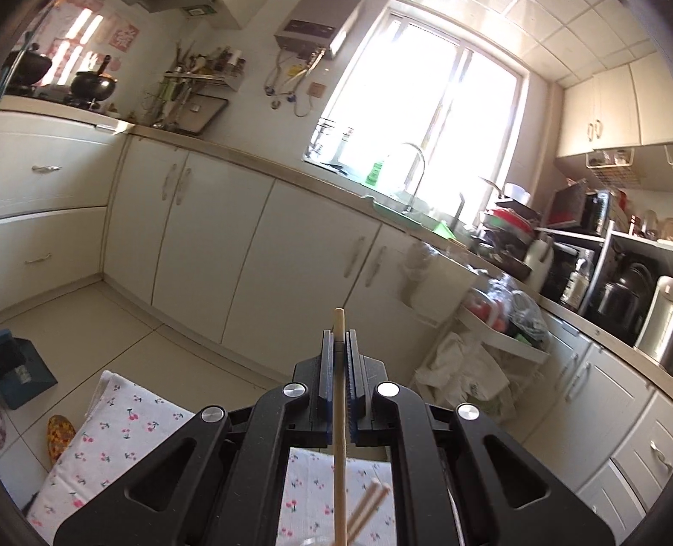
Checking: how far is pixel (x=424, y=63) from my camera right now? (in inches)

about 47.3 inches

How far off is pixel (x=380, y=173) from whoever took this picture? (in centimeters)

about 131.1 centimeters

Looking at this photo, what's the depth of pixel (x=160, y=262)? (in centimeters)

about 88.0 centimeters

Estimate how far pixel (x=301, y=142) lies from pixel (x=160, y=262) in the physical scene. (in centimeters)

about 91.4 centimeters

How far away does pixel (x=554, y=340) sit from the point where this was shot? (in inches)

about 27.1 inches

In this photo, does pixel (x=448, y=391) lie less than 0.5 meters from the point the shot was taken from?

no

